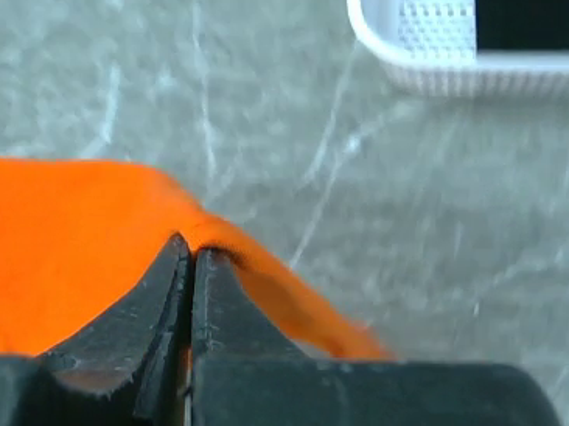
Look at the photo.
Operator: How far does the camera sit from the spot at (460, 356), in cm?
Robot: 51.6 centimeters
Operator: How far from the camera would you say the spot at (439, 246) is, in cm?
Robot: 55.0 centimeters
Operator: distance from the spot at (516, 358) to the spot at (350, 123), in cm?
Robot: 25.2 centimeters
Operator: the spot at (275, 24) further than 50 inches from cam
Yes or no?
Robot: No
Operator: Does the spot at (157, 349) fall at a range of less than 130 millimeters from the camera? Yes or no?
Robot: Yes
